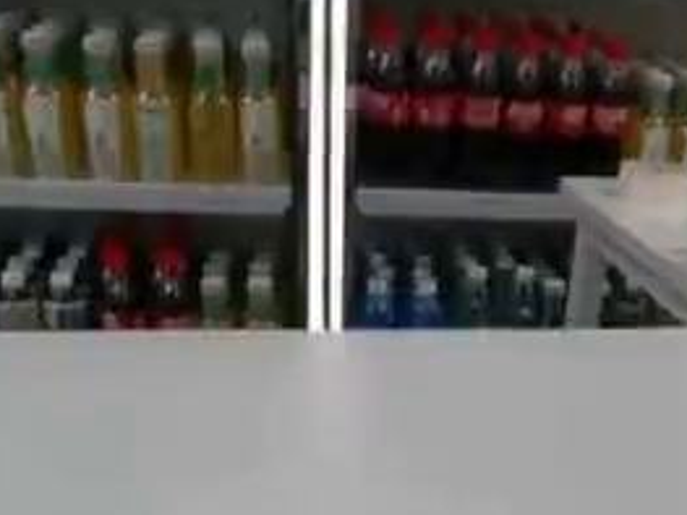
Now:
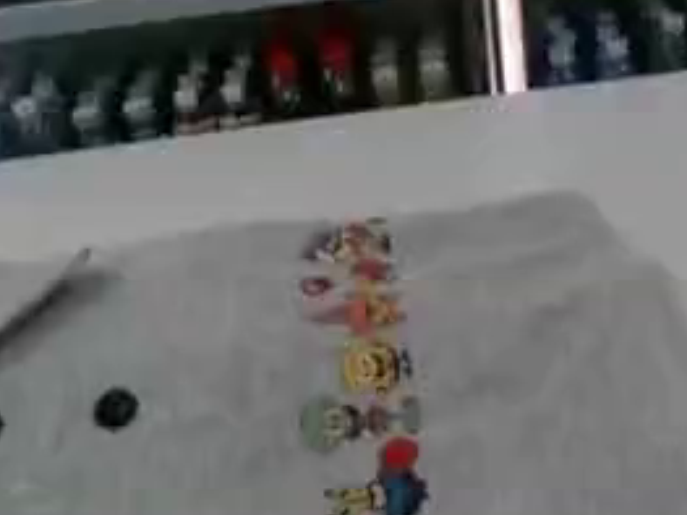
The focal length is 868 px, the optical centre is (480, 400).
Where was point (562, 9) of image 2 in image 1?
[384, 248]
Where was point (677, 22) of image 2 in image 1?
[481, 272]
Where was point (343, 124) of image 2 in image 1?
[135, 337]
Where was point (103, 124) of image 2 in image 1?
out of view
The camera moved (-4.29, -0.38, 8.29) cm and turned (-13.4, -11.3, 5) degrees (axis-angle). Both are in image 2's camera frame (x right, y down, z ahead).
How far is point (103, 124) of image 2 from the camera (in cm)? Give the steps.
Match in image 1: out of view, so can't triangulate
Estimated depth ~ 124.1 cm
